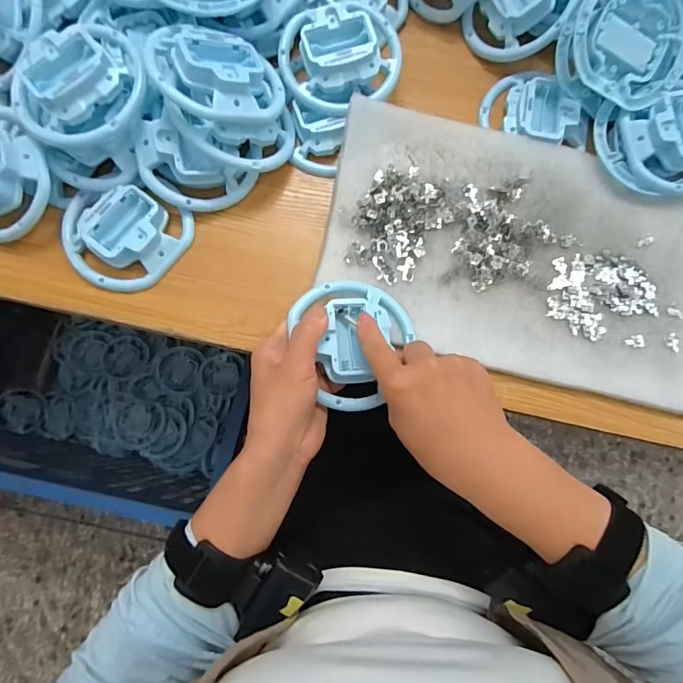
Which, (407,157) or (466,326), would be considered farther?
(407,157)

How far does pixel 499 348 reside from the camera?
349 mm

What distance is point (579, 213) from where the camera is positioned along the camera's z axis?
0.376 m

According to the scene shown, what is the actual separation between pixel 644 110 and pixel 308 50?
293mm

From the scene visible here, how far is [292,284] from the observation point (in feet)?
1.222

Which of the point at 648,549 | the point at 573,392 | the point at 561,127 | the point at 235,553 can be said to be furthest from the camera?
the point at 561,127

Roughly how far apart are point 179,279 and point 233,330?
67 mm

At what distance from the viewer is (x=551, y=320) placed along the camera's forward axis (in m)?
0.355

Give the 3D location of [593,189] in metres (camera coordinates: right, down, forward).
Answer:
(0.223, -0.134, 0.382)

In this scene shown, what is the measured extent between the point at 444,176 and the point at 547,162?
0.092 m

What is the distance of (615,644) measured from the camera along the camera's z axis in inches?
9.38

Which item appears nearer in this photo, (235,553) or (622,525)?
(622,525)

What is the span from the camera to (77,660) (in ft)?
0.893

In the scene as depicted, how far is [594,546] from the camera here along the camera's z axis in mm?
232

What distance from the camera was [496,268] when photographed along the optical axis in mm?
363

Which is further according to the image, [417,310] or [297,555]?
[417,310]

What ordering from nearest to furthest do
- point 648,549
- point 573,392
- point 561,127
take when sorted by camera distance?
1. point 648,549
2. point 573,392
3. point 561,127

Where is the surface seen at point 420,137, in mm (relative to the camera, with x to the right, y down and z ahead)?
(71, -178, 392)

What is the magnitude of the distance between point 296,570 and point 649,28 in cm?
51.0

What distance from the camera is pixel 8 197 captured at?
0.367 metres

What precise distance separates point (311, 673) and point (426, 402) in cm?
15.2

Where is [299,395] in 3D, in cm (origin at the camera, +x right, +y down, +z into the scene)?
(-2.7, 3.7, 29.7)

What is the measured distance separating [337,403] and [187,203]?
0.688 feet
